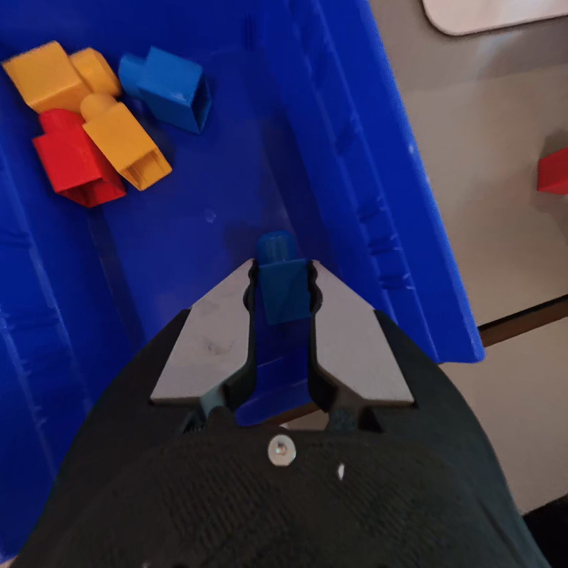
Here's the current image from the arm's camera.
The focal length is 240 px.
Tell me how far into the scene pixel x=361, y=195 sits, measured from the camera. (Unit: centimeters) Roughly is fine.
About 15 cm.
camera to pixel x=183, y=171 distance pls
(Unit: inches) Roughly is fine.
It's roughly 8 in from the lens.
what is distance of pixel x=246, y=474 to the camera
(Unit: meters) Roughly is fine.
It's 0.05 m away.
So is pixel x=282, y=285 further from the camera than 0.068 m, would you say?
Yes.
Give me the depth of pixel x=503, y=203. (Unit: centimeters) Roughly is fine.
Depth: 23 cm.
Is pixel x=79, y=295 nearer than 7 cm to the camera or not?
No.
